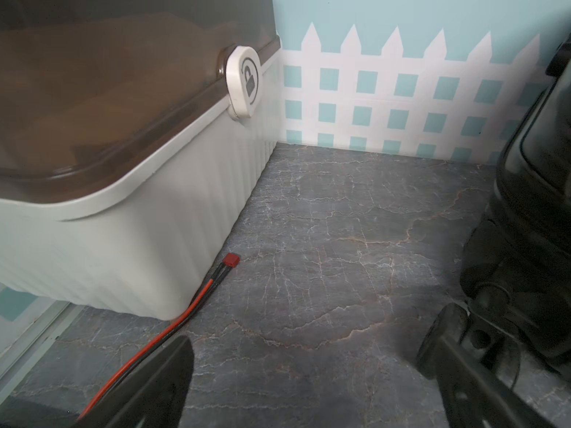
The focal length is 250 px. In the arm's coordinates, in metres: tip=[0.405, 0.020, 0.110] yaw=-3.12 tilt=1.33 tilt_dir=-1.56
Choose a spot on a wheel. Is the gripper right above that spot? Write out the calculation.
Wheel: at (450, 324)
Where the gripper would land: (304, 420)
Offset right in the image ≈ 0.098 m
Offset up in the image ≈ 0.042 m
Image right, in the arm's axes = (cos(yaw), sin(yaw)) = (cos(-3.12), sin(-3.12)) = (-1.000, -0.022)
Image up, in the arm's axes = (-sin(yaw), cos(yaw)) = (0.022, -1.000)
Move = offset right * image right + offset up * image up = 0.098 * (-1.000, -0.022) + 0.042 * (0.022, -1.000) = (-0.097, -0.044) m
New position = tip + move = (0.405, 0.020) + (-0.097, -0.044) = (0.308, -0.024) m
Length of the move = sqrt((-0.097)^2 + (-0.044)^2) = 0.107 m
Lined up (within 0.02 m)? 0.107 >= 0.02, so no
